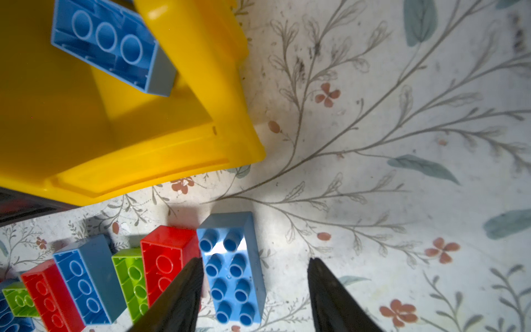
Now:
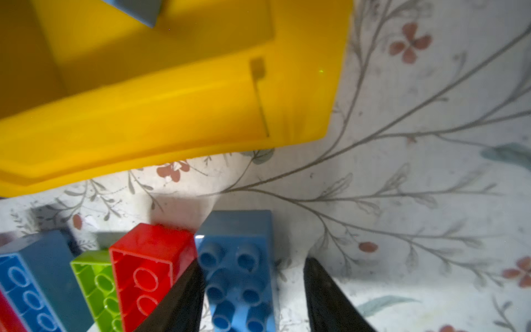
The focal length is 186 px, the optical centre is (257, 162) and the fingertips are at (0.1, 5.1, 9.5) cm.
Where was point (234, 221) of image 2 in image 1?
[225, 219]
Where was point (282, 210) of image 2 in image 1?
[260, 211]
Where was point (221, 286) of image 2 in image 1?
[216, 265]
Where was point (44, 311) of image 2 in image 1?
[92, 295]
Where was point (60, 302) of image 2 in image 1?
[102, 290]
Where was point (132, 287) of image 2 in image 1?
[154, 271]
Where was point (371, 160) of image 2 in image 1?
[315, 171]
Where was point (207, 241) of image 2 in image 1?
[204, 232]
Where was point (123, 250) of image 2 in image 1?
[149, 242]
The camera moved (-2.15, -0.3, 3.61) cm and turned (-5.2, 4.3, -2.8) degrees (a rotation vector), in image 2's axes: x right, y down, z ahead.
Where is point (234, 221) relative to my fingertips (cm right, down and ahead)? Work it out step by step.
In image 1: (225, 219)
Lens distortion: small
Without the rotation = (225, 219) rotated by (5.2, -4.3, 2.8) degrees = (209, 200)
Disparity in x = 209 - 234 = -25 px
Pixels from centre = 209 - 257 = -48 px
Depth = (focal length · move right - pixels from centre · move ahead) / disparity = (186 · (-2.15) - (-48) · 3.61) / (-25) = (-399.9 - (-173.28)) / (-25) = -226.62 / (-25) = 9.1 cm
Right of the camera ≈ -1.1 cm
Down from the camera ≈ 2.7 cm
Offset = (right, down, depth) - fingertips = (-1.1, 2.7, 9.1) - (0.1, 5.1, 9.5) = (-1.2, -2.4, -0.4) cm
Between the fingers? no
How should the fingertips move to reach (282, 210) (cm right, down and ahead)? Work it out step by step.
In image 1: (260, 211)
Lens distortion: small
Without the rotation = (260, 211) rotated by (5.2, -4.3, 2.8) degrees = (244, 193)
Disparity in x = 244 - 282 = -38 px
Pixels from centre = 244 - 257 = -13 px
Depth = (focal length · move right - pixels from centre · move ahead) / disparity = (186 · (-2.15) - (-13) · 3.61) / (-38) = (-399.9 - (-46.93)) / (-38) = -352.97 / (-38) = 9.3 cm
Right of the camera ≈ 1.2 cm
Down from the camera ≈ 2.2 cm
Offset = (right, down, depth) - fingertips = (1.2, 2.2, 9.3) - (0.1, 5.1, 9.5) = (1.1, -2.9, -0.2) cm
Between the fingers? no
